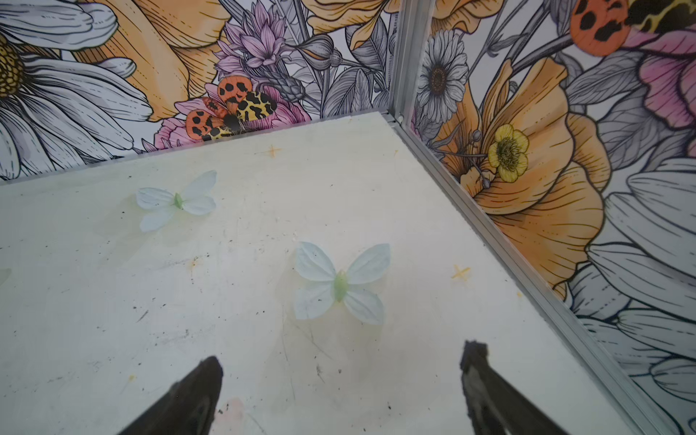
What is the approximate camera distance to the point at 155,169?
0.36m

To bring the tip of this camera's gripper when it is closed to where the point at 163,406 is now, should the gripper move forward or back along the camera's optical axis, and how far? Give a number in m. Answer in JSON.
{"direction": "back", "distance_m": 0.027}

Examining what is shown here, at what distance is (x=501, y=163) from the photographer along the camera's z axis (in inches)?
12.23

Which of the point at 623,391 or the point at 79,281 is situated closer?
the point at 623,391

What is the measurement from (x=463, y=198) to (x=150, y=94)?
486 millimetres

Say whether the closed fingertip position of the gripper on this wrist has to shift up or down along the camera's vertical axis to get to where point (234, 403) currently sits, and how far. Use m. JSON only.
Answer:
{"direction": "down", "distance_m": 0.077}

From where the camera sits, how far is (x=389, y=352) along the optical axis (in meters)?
0.21

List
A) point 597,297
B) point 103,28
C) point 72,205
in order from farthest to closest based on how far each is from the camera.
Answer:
point 72,205 > point 103,28 > point 597,297

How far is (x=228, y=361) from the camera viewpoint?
20.6 cm

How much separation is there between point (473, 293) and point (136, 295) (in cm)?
33.3

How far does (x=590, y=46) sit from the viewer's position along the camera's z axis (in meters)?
0.20

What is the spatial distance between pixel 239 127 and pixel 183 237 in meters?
0.23

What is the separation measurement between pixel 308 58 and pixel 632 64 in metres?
0.36

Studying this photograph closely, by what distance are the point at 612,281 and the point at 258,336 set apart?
0.33 meters

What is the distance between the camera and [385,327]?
0.22 m

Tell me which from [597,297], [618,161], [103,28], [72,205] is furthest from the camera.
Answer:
[72,205]

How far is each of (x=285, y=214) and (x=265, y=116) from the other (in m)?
0.22

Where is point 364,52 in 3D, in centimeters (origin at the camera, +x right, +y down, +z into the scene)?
(3.8, -27.4, 40.8)

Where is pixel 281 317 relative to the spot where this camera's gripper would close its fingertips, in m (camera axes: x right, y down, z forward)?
(-0.055, 0.028, 0.132)

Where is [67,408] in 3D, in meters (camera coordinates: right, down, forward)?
(-0.214, 0.131, 0.189)

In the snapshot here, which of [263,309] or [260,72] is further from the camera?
[260,72]

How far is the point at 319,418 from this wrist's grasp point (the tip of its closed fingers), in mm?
122

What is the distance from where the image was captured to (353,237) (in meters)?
0.28

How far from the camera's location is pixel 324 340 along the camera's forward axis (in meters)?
0.21

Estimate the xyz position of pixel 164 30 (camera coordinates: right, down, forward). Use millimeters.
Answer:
(-228, -238, 314)

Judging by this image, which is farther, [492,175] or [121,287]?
[492,175]

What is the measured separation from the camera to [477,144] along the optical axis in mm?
341
